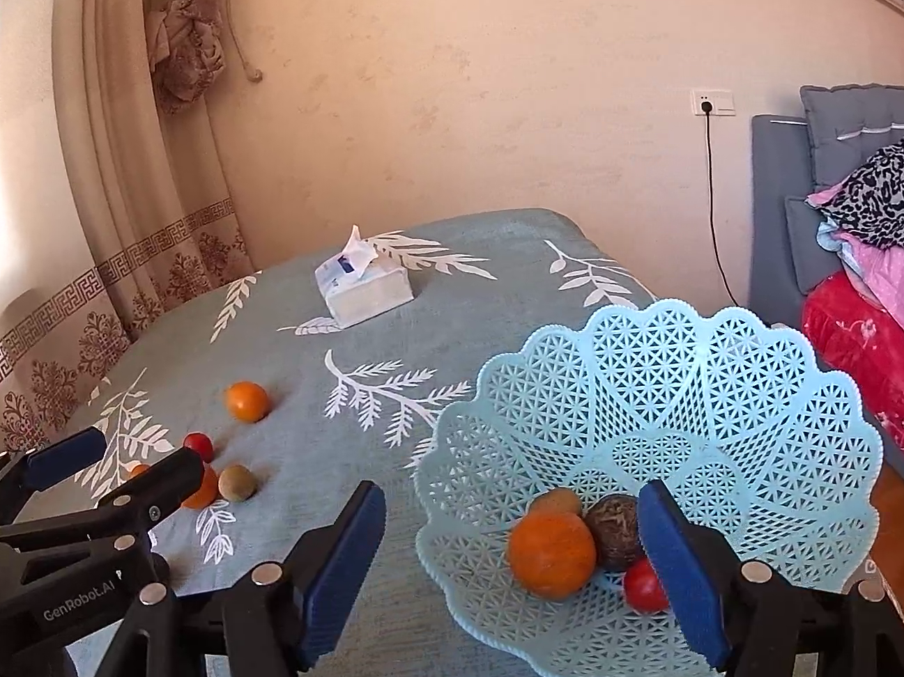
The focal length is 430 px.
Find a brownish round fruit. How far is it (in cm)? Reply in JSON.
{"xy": [560, 498], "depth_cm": 20.1}
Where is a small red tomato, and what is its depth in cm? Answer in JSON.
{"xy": [645, 595], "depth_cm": 15.4}
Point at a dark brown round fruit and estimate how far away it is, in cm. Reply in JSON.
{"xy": [610, 519], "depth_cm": 18.2}
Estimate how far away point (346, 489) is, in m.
0.260
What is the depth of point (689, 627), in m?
0.072
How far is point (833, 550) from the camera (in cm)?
12.0
